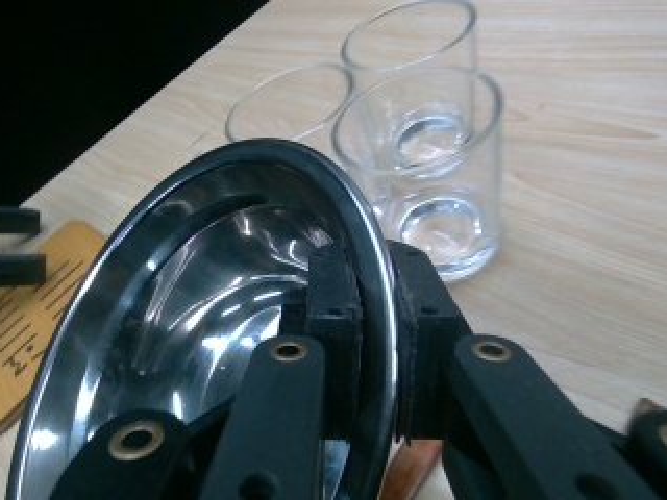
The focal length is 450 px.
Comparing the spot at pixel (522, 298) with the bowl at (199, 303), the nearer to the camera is the bowl at (199, 303).
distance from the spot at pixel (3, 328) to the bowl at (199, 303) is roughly 0.24 m
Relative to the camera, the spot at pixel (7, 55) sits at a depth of 0.93 m.
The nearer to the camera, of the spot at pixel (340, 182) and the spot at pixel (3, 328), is the spot at pixel (340, 182).
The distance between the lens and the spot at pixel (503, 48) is 0.35 m.
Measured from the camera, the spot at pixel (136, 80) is 1.19 m away.
